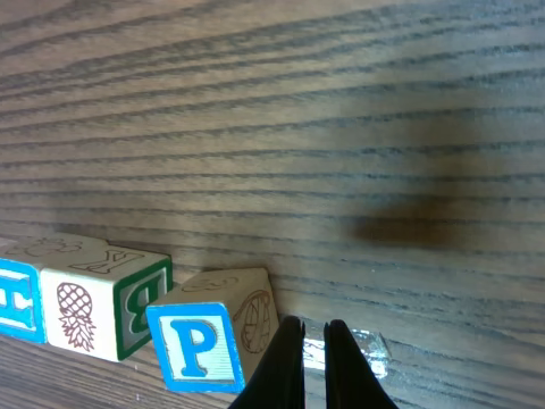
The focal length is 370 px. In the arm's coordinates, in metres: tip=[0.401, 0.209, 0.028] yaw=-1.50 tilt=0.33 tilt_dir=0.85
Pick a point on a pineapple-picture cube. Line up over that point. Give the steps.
Pineapple-picture cube: pixel (100, 288)
Where the gripper would land: (349, 284)
Gap right in the image ≈ -0.078 m
Gap up in the image ≈ 0.002 m
Image right, in the arm's axes = (cos(yaw), sin(yaw)) = (cos(-1.50), sin(-1.50)) = (0.071, -0.997)
Image up, in the arm's axes = (-sin(yaw), cos(yaw)) = (0.997, 0.071)
Move = gap right × image right + gap up × image up = -0.078 × (0.071, -0.997) + 0.002 × (0.997, 0.071) = (-0.004, 0.078) m
Target = tip + move = (0.401, 0.209) + (-0.004, 0.078) = (0.397, 0.287) m
Length of the move = √((-0.004)² + 0.078²) = 0.078 m
Lined up before moving (within 0.02 m)? 0.078 ≥ 0.02, so no
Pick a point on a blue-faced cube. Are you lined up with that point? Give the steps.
Blue-faced cube: pixel (214, 319)
Where the gripper would land: (349, 284)
Gap right in the image ≈ -0.036 m
Gap up in the image ≈ -0.003 m
Image right, in the arm's axes = (cos(yaw), sin(yaw)) = (cos(-1.50), sin(-1.50)) = (0.071, -0.997)
Image up, in the arm's axes = (-sin(yaw), cos(yaw)) = (0.997, 0.071)
Move = gap right × image right + gap up × image up = -0.036 × (0.071, -0.997) + (-0.003) × (0.997, 0.071) = (-0.006, 0.036) m
Target = tip + move = (0.401, 0.209) + (-0.006, 0.036) = (0.395, 0.245) m
Length of the move = √((-0.006)² + 0.036²) = 0.036 m
Lined up (within 0.02 m)? 0.036 ≥ 0.02, so no
